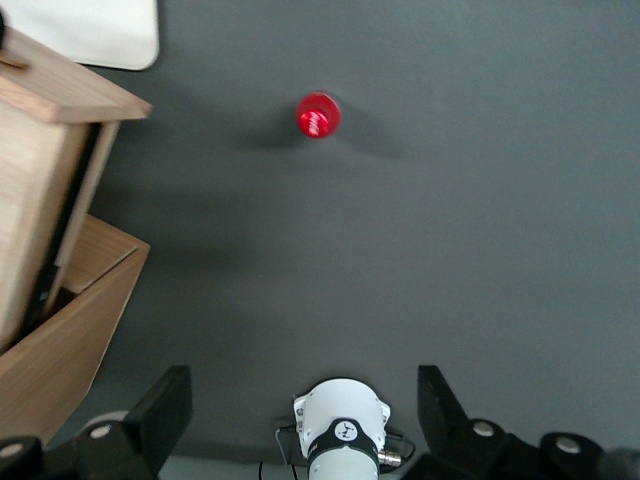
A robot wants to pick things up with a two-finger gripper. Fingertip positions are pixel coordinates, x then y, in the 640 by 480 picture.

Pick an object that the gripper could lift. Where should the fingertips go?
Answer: [[290, 118], [340, 113]]

